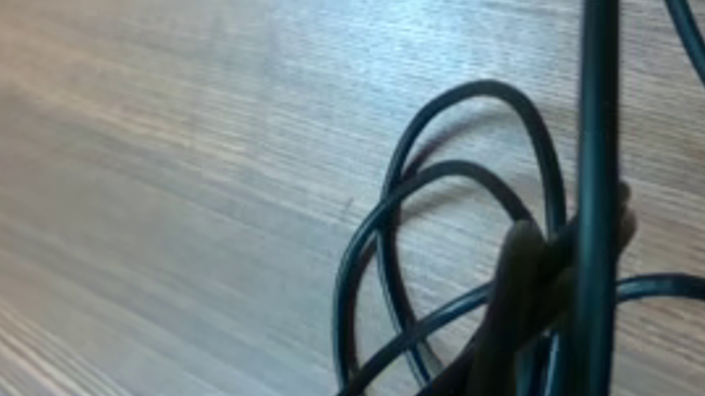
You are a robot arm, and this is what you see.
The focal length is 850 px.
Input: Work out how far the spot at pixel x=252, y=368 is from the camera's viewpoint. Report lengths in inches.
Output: ~15.1 inches
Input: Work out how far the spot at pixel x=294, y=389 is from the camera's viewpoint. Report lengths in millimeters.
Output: ~369 millimeters
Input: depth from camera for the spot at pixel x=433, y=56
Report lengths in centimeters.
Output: ~33.5 centimeters
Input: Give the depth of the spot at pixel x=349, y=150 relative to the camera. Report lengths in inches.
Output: ~14.0 inches
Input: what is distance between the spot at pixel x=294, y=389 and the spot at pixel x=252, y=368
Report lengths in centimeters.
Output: ~2.5 centimeters
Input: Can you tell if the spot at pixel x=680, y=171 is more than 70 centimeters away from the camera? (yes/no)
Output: no
